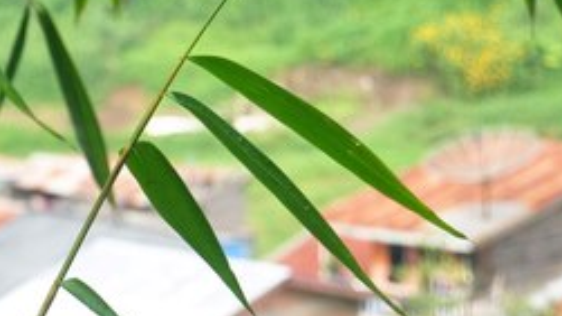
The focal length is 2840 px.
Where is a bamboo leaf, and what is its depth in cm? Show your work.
Location: (321, 133)
Edges: (193, 57), (462, 236)
Span in pixels = √((462 - 193)² + (236 - 57)²) = 323 px
Real span ≈ 17.3 cm
Distance = focal length · real span / span in pixels = 2840 · 17.3 / 323 = 152.1 cm
